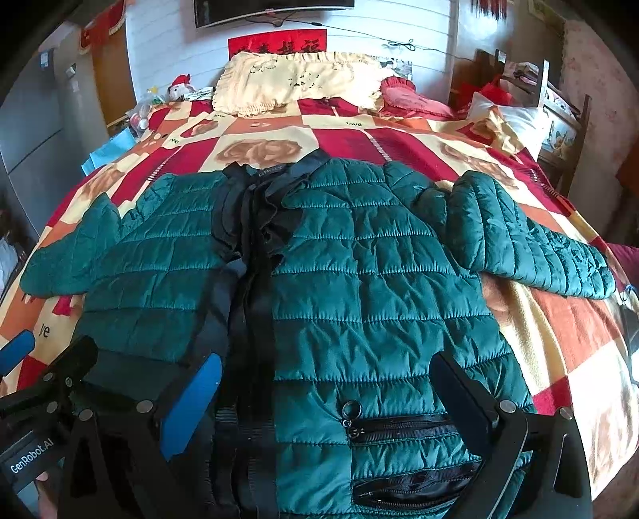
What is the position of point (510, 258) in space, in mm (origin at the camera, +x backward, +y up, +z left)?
(-212, 27, -208)

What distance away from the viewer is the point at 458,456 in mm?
117

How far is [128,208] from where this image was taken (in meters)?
0.36

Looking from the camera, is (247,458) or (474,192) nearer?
(247,458)

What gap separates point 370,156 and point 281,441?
1.631 ft

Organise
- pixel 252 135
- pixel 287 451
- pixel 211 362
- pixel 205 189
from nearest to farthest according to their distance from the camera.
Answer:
pixel 211 362 → pixel 287 451 → pixel 205 189 → pixel 252 135

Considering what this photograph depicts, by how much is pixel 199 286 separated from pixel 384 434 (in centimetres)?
19.1

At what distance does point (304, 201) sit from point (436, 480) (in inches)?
12.22

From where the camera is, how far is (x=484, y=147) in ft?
1.79

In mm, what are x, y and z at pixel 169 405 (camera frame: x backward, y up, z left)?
(-64, -41, 51)

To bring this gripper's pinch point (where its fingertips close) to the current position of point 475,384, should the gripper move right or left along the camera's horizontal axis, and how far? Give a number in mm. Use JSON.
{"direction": "right", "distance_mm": 57}

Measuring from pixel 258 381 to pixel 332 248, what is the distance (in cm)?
14.1

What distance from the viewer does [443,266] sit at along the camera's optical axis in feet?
0.73

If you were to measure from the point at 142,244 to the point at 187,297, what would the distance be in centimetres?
12.6

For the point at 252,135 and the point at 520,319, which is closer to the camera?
the point at 520,319

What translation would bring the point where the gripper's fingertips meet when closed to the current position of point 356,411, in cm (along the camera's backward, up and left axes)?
(-1.4, -4.6, -2.1)

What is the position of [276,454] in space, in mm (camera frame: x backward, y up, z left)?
(-122, -104, 27)

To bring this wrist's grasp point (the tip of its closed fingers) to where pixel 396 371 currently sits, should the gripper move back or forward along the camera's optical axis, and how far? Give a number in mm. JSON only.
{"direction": "forward", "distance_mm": 30}

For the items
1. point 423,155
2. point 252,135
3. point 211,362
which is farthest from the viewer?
point 252,135

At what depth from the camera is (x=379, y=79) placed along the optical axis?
863 millimetres

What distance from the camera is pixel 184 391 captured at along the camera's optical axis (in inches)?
2.89

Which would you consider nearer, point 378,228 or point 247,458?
point 247,458

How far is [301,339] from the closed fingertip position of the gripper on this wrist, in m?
0.05

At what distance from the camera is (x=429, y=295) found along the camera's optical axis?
201 mm

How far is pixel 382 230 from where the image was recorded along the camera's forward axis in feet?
0.84

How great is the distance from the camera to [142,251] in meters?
0.23

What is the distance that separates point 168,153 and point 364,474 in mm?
818
